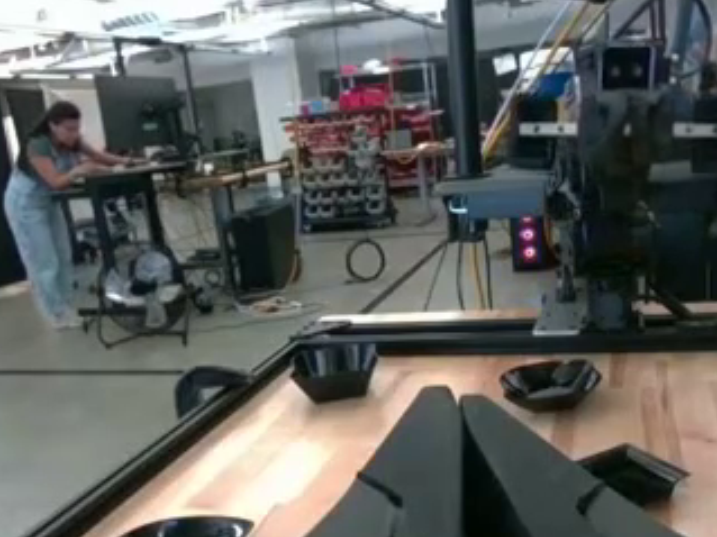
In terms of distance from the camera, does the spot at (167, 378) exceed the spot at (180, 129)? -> No.
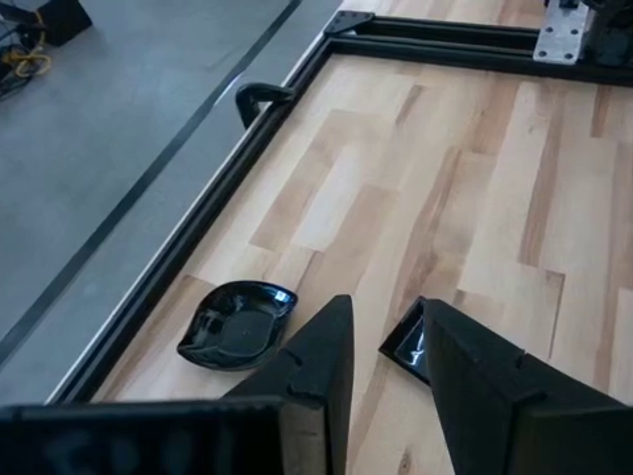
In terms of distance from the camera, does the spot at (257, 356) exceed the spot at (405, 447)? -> Yes.
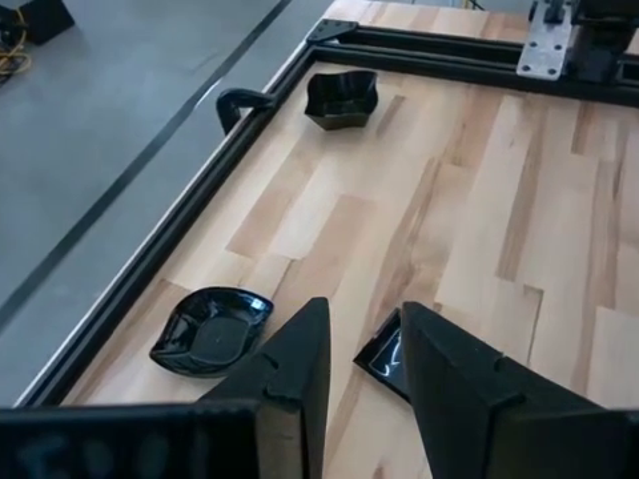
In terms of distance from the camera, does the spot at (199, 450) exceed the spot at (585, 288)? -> No.
